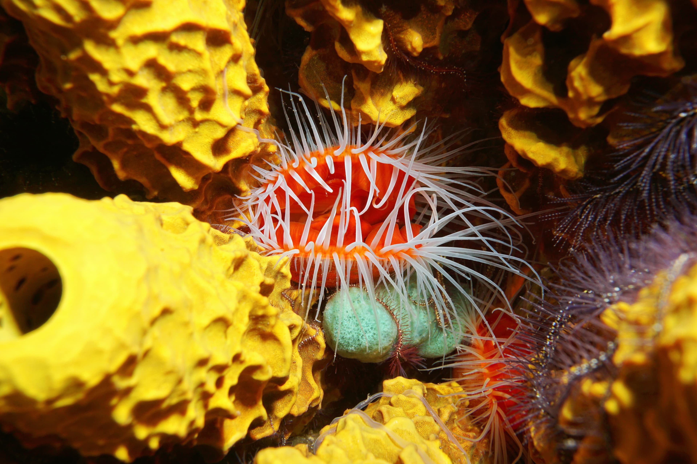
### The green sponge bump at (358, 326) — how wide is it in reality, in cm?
around 2.9 cm

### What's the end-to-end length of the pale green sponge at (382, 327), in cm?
around 5.0 cm

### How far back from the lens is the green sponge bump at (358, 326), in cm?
around 16.1 cm

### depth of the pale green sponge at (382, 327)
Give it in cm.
around 16.4 cm

